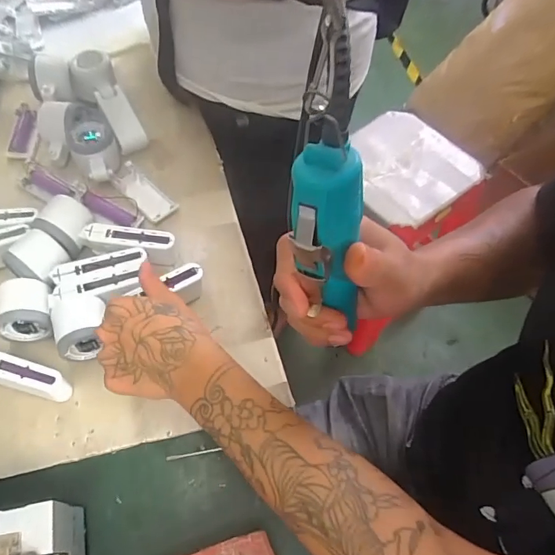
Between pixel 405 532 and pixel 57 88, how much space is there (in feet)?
2.294

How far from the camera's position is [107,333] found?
356 mm

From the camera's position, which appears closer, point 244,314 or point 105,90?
point 244,314

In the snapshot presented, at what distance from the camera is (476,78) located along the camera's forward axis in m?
1.444

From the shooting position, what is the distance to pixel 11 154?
0.597 metres

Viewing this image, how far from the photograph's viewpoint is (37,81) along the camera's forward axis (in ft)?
2.068

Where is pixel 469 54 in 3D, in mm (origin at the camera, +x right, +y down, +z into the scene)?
(560, -649, 1462)

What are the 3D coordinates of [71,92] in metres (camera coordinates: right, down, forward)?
(-0.306, -0.269, 0.653)

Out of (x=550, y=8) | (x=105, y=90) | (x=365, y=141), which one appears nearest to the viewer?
(x=105, y=90)

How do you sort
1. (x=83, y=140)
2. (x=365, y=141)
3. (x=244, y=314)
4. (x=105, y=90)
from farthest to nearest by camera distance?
(x=365, y=141), (x=105, y=90), (x=83, y=140), (x=244, y=314)

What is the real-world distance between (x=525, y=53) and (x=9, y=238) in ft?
4.539

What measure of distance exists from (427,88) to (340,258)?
1550 mm

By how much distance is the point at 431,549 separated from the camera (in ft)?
0.853

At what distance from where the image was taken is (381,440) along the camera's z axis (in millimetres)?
554

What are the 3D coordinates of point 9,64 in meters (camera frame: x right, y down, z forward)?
(-0.425, -0.332, 0.695)

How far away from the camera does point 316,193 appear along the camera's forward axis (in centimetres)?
21.8

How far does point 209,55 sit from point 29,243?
1.037ft

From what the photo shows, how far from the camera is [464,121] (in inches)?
58.27

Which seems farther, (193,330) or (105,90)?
(105,90)

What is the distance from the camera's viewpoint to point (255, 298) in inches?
19.74

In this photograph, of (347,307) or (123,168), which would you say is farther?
(123,168)

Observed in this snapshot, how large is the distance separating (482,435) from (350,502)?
9.10 inches

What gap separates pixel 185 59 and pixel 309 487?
533 millimetres
